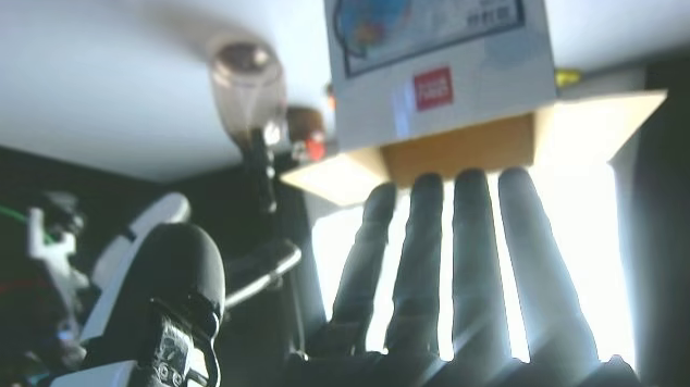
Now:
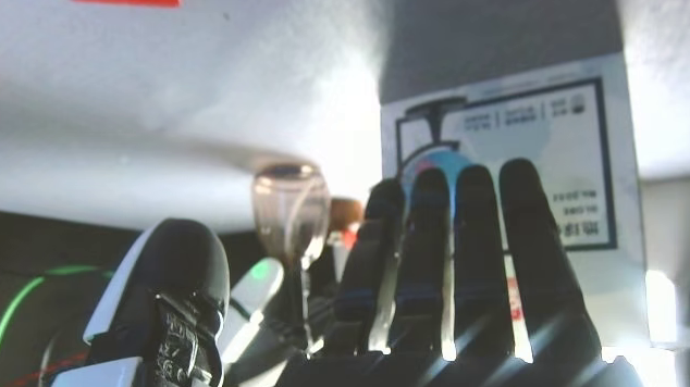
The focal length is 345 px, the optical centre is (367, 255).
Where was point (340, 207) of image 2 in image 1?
[300, 115]
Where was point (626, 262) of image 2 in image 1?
[533, 36]
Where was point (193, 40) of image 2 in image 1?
out of view
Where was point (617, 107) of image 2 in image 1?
out of view
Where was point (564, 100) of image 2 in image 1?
out of view
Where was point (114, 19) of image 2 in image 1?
out of view
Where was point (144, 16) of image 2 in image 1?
out of view
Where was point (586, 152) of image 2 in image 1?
out of view
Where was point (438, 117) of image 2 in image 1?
out of view
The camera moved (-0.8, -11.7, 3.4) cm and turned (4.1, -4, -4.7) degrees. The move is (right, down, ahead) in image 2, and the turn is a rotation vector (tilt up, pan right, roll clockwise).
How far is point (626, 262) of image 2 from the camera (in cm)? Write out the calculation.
In image 1: (533, 36)
Lens distortion: too large to triangulate
Depth by eye: about 17.6 cm
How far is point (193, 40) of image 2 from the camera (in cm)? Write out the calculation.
In image 1: out of view, so can't triangulate
Depth by eye: about 16.7 cm
